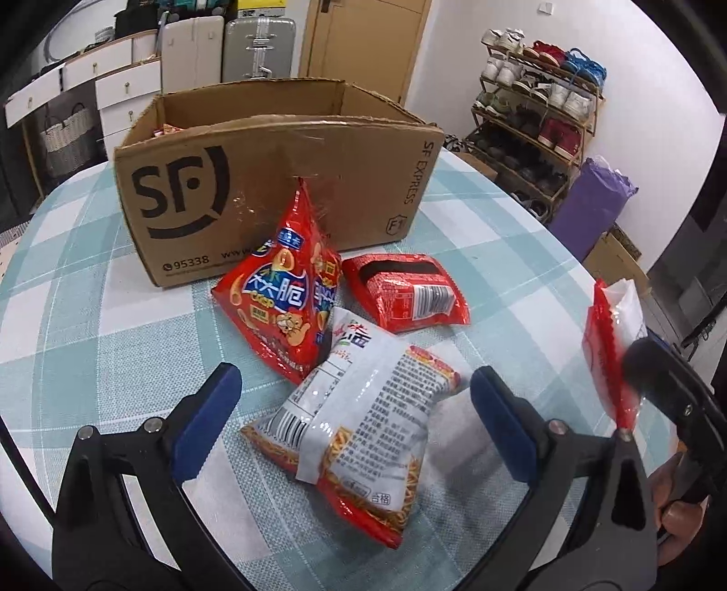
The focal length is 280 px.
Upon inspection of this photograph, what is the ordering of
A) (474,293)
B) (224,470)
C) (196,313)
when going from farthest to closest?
(474,293)
(196,313)
(224,470)

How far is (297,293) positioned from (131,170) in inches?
4.95

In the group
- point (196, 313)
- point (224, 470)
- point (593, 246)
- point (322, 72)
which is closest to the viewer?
point (224, 470)

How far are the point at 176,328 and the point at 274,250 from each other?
101 mm

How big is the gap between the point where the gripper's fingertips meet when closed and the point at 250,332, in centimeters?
7.5

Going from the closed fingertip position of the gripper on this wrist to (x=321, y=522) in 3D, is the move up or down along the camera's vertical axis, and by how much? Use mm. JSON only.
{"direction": "down", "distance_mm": 99}

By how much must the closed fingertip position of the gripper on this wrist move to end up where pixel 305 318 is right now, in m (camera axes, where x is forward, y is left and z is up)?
(0.028, 0.029, 0.016)

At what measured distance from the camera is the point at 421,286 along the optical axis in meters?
0.206

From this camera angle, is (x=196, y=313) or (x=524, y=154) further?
(x=524, y=154)

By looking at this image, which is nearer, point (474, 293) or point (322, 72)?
point (474, 293)

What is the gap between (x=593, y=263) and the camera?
1.116 m

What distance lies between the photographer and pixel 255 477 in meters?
0.126

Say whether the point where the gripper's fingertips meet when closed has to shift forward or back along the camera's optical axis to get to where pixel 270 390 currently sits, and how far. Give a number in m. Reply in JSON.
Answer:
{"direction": "forward", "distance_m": 0.036}

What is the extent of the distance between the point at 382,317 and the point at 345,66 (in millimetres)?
2497

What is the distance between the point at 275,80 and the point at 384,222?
20.8 cm

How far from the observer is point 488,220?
0.371 metres

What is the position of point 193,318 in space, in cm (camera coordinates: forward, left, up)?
(18.6, 12.3, -2.4)

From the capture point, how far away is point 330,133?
153 mm

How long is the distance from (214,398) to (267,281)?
8.7 cm

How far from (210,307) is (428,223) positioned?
0.262 metres

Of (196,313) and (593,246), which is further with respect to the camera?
(593,246)

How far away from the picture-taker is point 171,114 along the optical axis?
0.705ft

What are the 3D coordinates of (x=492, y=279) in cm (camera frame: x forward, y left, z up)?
(29.1, -15.5, 0.8)

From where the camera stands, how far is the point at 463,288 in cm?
27.0

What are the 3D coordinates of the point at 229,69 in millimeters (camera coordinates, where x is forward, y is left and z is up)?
(1096, 712, 1228)

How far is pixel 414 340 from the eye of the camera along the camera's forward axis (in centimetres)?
21.3

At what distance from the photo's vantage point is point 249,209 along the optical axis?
0.171 metres
